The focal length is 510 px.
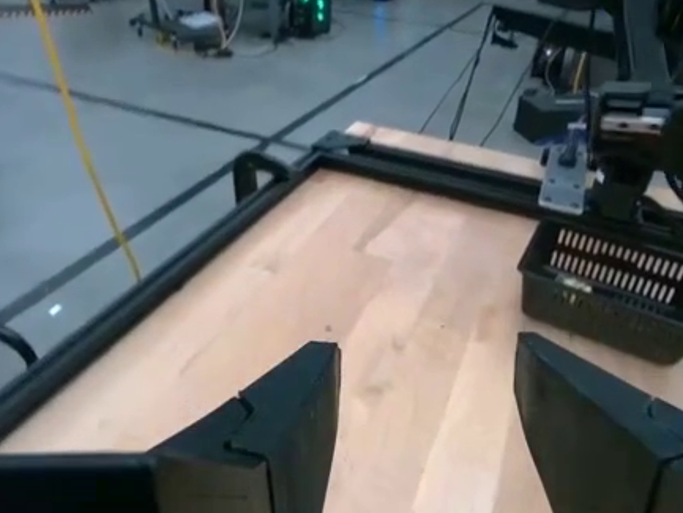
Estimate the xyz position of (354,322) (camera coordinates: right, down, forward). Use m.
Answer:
(0.011, 0.057, 0.437)

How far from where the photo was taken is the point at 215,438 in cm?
6.4

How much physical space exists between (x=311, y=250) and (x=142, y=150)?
2.367 m

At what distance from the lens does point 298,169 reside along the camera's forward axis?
0.625 metres

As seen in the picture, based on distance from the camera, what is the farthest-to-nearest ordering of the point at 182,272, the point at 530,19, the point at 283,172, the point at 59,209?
the point at 59,209 → the point at 530,19 → the point at 283,172 → the point at 182,272

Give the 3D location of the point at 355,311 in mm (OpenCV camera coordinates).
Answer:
(13, 48, 448)

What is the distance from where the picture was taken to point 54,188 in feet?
7.504

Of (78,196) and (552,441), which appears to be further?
(78,196)

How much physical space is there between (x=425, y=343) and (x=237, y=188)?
328 mm

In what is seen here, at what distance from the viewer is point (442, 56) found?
4.258m

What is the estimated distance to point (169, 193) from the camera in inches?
89.65

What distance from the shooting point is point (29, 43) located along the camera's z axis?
4.042 m

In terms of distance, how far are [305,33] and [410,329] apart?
4.570m

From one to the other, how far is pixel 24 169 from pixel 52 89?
3.681 ft

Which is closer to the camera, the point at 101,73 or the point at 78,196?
the point at 78,196

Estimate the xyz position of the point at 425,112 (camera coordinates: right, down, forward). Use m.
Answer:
(0.530, -0.903, 3.197)

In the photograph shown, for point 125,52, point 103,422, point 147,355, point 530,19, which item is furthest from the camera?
point 125,52

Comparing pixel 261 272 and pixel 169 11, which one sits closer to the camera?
pixel 261 272

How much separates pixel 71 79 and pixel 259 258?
3.548 meters

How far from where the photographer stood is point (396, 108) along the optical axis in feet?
10.677

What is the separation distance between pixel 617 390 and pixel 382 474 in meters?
0.276

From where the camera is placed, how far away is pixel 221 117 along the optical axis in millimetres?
3011

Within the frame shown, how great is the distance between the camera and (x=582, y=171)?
0.640m
